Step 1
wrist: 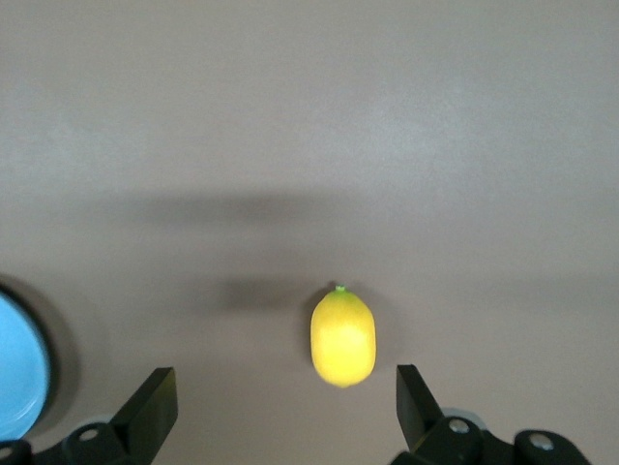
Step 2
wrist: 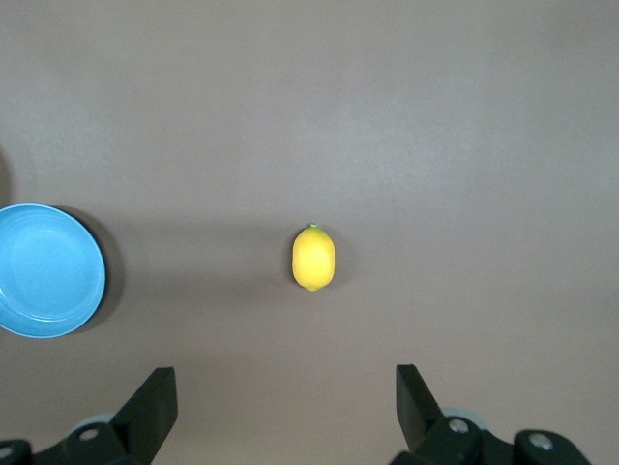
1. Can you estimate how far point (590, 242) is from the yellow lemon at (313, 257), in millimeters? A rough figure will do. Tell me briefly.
Estimated: 420 mm.
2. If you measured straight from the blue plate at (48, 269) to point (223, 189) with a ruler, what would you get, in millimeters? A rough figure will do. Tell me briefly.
roughly 286 mm
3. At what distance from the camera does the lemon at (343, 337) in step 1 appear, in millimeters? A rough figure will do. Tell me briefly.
Depth: 321 mm.
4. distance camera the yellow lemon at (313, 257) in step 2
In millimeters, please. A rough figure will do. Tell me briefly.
Looks like 500 mm.
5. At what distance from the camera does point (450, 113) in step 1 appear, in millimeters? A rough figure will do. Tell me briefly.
340 mm, roughly.
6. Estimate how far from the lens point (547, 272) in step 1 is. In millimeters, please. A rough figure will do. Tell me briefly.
Depth: 358 mm.
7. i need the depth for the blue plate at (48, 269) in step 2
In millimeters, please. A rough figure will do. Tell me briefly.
549 mm from the camera.
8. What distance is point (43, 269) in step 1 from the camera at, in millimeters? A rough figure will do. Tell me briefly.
Around 386 mm.
